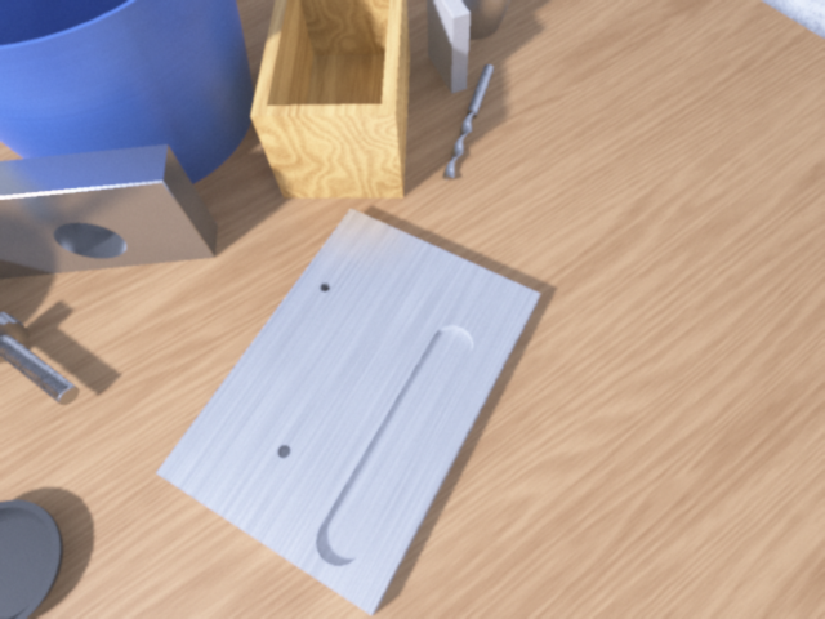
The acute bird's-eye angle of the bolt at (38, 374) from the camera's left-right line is 34 deg.
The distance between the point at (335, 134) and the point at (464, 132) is 0.09 m.
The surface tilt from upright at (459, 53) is 0 deg.
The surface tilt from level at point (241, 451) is 0 deg.
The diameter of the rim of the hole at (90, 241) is 0.03 m.
